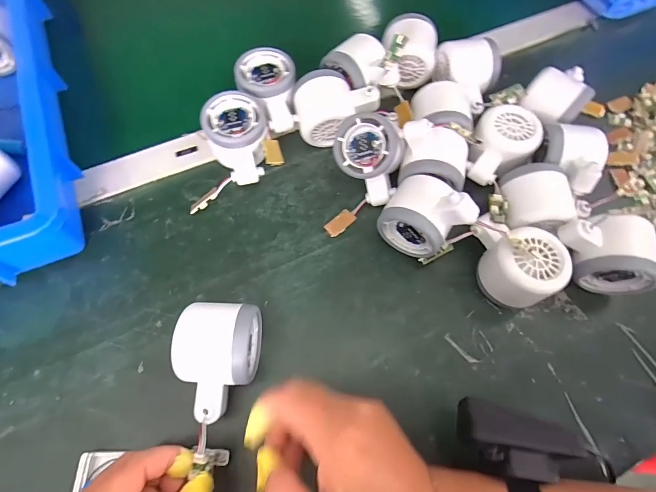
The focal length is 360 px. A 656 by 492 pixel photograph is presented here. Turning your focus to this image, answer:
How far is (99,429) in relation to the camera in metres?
0.278

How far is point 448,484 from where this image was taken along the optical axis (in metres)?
0.226

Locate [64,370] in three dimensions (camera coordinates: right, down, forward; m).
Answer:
(-0.214, 0.101, 0.293)

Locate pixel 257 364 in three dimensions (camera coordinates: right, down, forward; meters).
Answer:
(-0.057, 0.097, 0.295)

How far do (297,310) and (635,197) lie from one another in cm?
36.4

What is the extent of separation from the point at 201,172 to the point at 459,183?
0.255 m

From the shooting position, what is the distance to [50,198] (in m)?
0.273

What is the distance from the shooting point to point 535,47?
0.460 m

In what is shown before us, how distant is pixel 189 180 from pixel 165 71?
0.938 ft

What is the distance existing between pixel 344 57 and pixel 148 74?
33.3 centimetres

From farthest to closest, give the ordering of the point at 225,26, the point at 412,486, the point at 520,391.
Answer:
the point at 225,26 > the point at 520,391 > the point at 412,486

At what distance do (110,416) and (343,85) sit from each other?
358mm

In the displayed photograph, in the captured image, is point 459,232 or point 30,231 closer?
point 30,231

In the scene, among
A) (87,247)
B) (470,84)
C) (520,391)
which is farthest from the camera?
(470,84)

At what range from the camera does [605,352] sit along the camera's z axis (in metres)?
0.310

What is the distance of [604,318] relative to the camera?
1.064 feet

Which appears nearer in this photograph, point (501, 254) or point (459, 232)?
point (501, 254)

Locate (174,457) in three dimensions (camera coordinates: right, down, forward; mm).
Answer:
(-101, 139, 236)

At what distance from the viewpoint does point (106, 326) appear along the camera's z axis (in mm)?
307

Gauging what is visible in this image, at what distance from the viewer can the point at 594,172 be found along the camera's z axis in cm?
31.5

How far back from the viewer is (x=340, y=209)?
35.9 cm

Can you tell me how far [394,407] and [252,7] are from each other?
61.2 cm

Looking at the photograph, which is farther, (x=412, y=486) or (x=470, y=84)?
(x=470, y=84)
